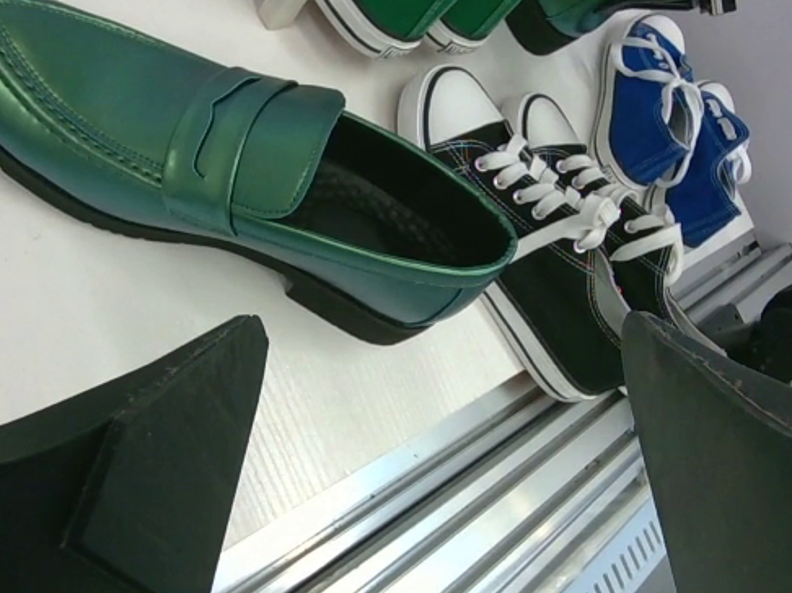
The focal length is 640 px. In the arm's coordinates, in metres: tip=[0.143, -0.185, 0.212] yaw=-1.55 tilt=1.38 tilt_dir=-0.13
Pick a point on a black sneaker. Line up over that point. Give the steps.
Black sneaker: at (556, 303)
Where the gripper would land: (185, 443)
Error right in the picture ~ 0.205 m
Error up in the picture ~ 0.102 m
Picture right, in the arm's axes = (cos(yaw), sin(yaw)) = (cos(-1.55), sin(-1.55)) = (0.021, -1.000)
Picture up, in the arm's axes = (-sin(yaw), cos(yaw)) = (1.000, 0.021)
Move = error right * picture right + error up * picture up = 0.205 * (0.021, -1.000) + 0.102 * (1.000, 0.021) = (0.106, -0.203) m
Target = tip + move = (0.143, -0.185) + (0.106, -0.203) = (0.249, -0.388) m
Distance to move = sqrt(0.106**2 + (-0.203)**2) = 0.229 m
Already lined up (within 0.02 m)? 0.229 >= 0.02, so no
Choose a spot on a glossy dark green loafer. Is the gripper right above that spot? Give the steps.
Glossy dark green loafer: at (152, 140)
Where the gripper would land: (185, 443)
Error right in the picture ~ -0.053 m
Error up in the picture ~ 0.109 m
Picture right, in the arm's axes = (cos(yaw), sin(yaw)) = (cos(-1.55), sin(-1.55)) = (0.021, -1.000)
Picture up, in the arm's axes = (-sin(yaw), cos(yaw)) = (1.000, 0.021)
Move = error right * picture right + error up * picture up = -0.053 * (0.021, -1.000) + 0.109 * (1.000, 0.021) = (0.108, 0.055) m
Target = tip + move = (0.143, -0.185) + (0.108, 0.055) = (0.251, -0.130) m
Distance to move = sqrt(0.108**2 + 0.055**2) = 0.121 m
Lined up (within 0.02 m)? 0.121 >= 0.02, so no
